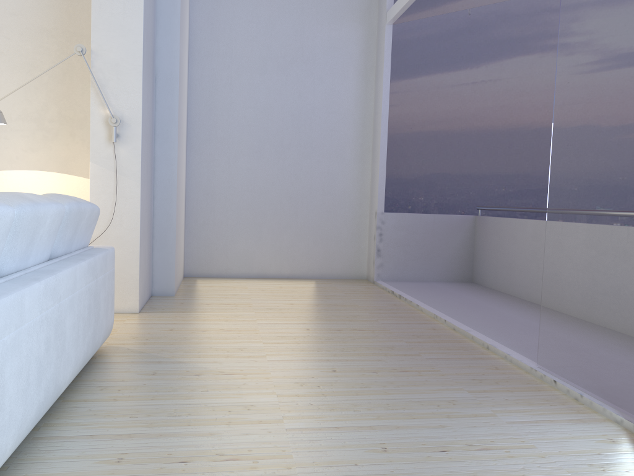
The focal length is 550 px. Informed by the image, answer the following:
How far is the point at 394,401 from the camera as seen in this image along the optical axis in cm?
242

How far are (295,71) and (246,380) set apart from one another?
416cm

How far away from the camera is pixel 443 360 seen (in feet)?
10.2

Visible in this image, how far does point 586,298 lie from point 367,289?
3093mm

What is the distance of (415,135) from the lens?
942 cm

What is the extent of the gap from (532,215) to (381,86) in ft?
11.9

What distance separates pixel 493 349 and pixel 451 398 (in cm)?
95

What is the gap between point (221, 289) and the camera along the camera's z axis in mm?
5197

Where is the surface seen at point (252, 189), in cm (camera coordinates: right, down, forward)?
(-70, -53, 598)

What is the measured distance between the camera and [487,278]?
5.78 m

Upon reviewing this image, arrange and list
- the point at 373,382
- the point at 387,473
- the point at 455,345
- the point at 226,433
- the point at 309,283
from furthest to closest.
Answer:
the point at 309,283 > the point at 455,345 > the point at 373,382 > the point at 226,433 > the point at 387,473

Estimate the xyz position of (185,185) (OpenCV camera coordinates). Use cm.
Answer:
(-138, -55, 575)

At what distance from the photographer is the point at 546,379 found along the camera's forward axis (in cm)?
277

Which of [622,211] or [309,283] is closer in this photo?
[622,211]

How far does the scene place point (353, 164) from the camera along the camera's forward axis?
20.2ft

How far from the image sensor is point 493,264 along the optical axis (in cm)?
566

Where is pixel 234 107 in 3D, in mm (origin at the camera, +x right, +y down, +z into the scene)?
(-886, -1397, 5885)

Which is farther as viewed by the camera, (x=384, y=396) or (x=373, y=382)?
(x=373, y=382)

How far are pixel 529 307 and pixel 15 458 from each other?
13.1 feet

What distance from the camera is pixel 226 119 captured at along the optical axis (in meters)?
5.88

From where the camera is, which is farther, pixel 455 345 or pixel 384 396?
pixel 455 345

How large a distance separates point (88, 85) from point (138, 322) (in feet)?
6.88

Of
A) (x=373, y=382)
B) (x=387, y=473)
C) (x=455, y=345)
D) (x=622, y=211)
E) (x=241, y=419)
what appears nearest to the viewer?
(x=387, y=473)
